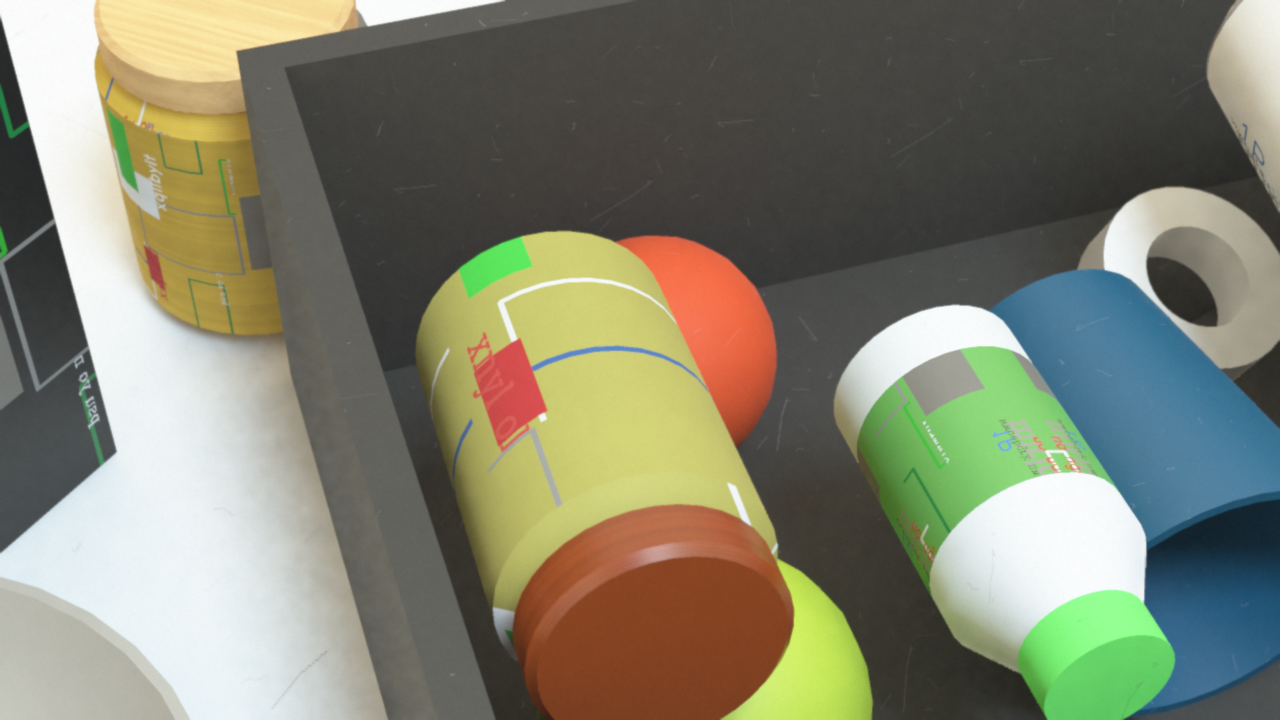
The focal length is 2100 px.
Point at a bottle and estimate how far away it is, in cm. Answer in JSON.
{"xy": [1005, 511], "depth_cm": 44.8}
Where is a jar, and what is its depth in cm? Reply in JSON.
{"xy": [600, 486], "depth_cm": 40.9}
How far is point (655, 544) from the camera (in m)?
0.398
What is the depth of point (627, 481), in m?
0.410
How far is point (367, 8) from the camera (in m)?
0.744
